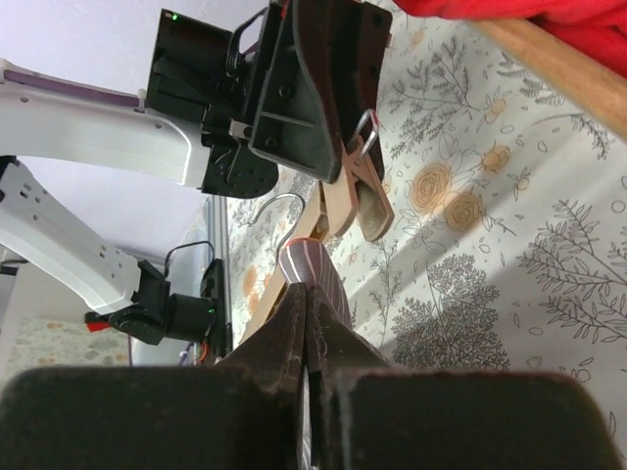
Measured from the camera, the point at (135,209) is 80 centimetres away.
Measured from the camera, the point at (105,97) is 33 centimetres away.
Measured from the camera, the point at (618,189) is 21 centimetres away.
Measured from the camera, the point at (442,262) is 29 centimetres away.
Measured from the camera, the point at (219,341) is 56 centimetres away.
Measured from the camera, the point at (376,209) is 19 centimetres away.
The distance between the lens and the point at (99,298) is 48 centimetres.
